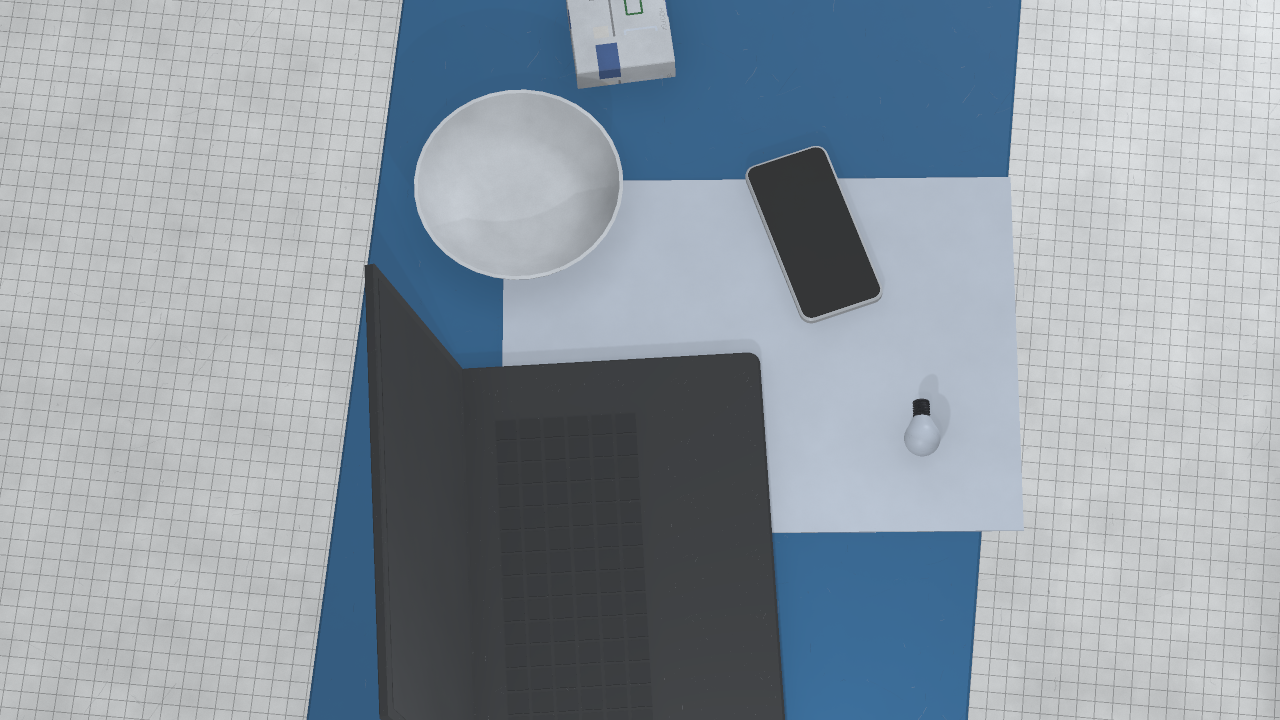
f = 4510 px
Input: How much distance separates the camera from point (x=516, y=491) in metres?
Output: 3.55 m
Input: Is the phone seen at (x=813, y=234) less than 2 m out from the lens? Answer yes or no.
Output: No
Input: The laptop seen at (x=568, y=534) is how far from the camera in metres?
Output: 3.53 m
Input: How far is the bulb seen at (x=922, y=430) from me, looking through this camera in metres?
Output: 3.54 m
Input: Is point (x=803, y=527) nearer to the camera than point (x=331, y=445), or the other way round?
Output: Point (x=803, y=527)
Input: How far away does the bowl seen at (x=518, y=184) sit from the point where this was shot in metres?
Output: 3.66 m
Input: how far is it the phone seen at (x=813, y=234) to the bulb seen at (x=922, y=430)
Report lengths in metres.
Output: 0.20 m
